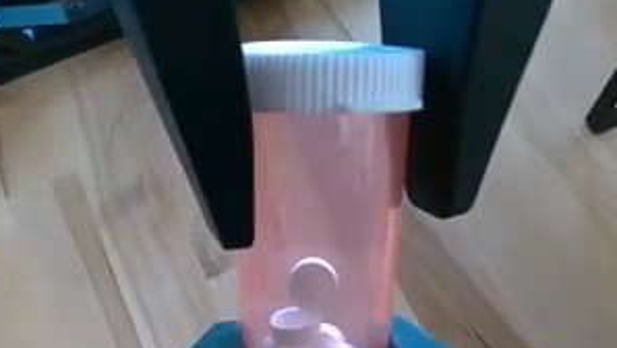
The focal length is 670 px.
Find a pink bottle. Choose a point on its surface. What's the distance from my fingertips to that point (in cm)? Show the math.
Where the fingertips would meet: pixel (314, 347), depth ≈ 10.9 cm
Pink bottle: pixel (334, 90), depth ≈ 8.6 cm
Forward = object depth − fingertip depth = 8.6 − 10.9 = -2.3 cm
Right of the fingertips ≈ 0.0 cm
Down from the fingertips ≈ -3.7 cm
Total distance = √(forward² + right² + down²) = √((-2.3)² + 0.0² + (-3.7)²) = 4.4 cm
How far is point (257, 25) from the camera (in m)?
0.427
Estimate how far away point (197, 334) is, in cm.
34.2
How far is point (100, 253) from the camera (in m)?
0.367
